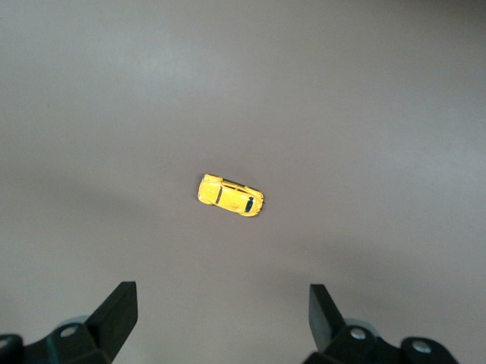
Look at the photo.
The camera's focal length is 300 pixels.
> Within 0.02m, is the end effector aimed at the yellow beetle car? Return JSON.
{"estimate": true}
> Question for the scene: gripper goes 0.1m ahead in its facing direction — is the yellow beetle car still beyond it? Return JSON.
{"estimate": true}
